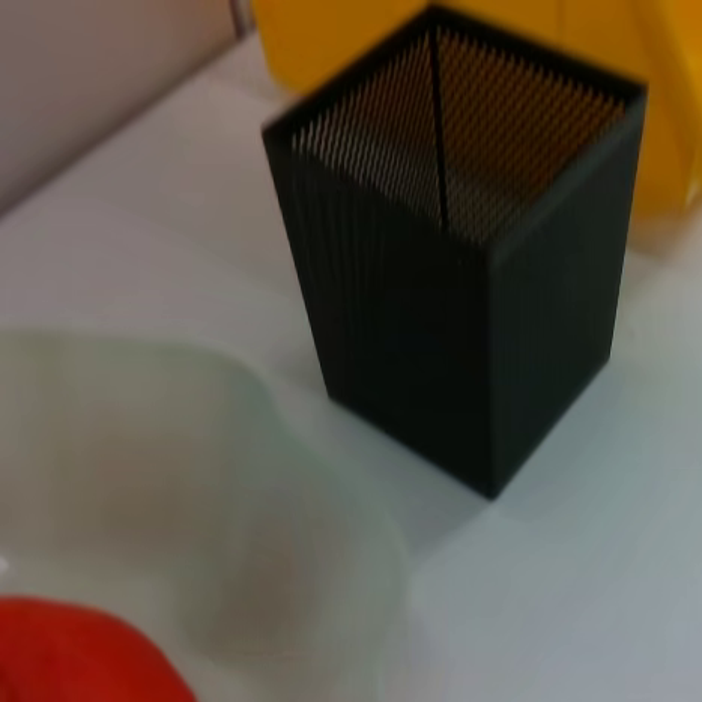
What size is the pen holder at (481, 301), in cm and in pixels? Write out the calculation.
Actual span ≈ 12.8 cm
Edge pixels: (366, 418), (519, 36)
Span in the image = √((519 − 366)² + (418 − 36)²) = 412 px
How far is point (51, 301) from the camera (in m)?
0.347
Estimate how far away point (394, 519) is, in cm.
28.8
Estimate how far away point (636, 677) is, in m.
0.256
